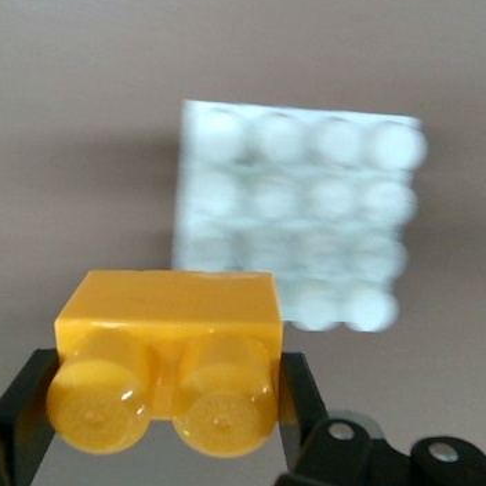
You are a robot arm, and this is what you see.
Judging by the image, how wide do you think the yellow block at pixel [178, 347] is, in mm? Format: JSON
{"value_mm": 58}
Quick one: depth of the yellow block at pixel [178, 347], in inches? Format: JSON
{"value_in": 5.8}
